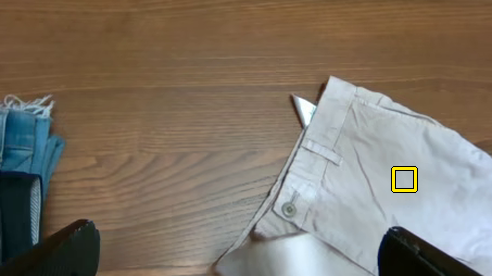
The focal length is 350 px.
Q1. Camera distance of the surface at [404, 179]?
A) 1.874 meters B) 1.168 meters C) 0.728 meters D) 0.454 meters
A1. D) 0.454 meters

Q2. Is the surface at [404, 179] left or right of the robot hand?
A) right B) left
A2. A) right

